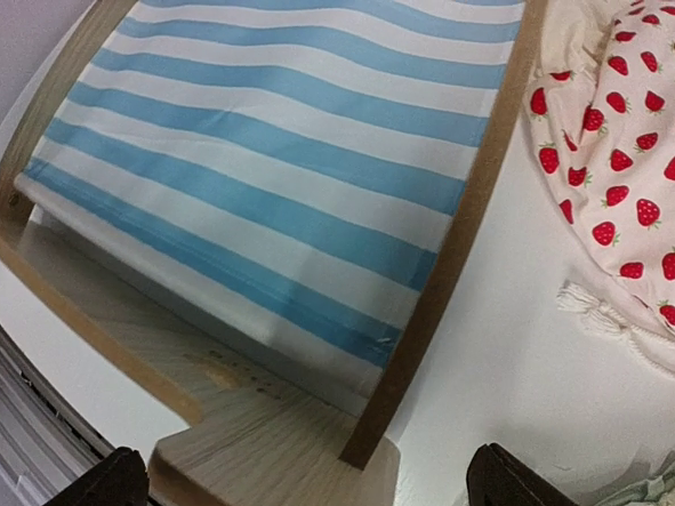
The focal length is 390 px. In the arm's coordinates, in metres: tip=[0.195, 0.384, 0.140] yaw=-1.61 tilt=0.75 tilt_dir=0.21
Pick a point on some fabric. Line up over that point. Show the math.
Fabric: at (609, 122)
Going straight down, the gripper lands at: (360, 417)
Error right in the image: about 0.179 m
Error up in the image: about 0.166 m
Image right, in the arm's axes = (cos(yaw), sin(yaw)) = (cos(-1.61), sin(-1.61)) = (-0.039, -0.999)
Image up, in the arm's axes = (-sin(yaw), cos(yaw)) = (0.999, -0.039)
Move = error right * image right + error up * image up = 0.179 * (-0.039, -0.999) + 0.166 * (0.999, -0.039) = (0.159, -0.185) m
Target = tip + move = (0.195, 0.384) + (0.159, -0.185) = (0.354, 0.199) m
Length of the move = sqrt(0.159^2 + (-0.185)^2) = 0.244 m
Lined up before the move (within 0.02 m)? 0.244 >= 0.02, so no
